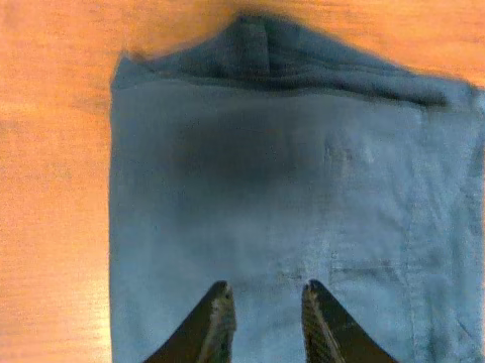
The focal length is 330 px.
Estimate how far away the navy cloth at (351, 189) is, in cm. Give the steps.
Physical size ~ 27.3 cm
Endpoints: (110, 189), (483, 189)
Apparent size = 483 - 110 = 373 px
Distance from the camera = focal length * physical size / apparent size = 330 * 27.3 / 373 = 24.2 cm
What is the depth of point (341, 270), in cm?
23.1
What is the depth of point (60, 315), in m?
0.201
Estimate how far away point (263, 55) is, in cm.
23.3
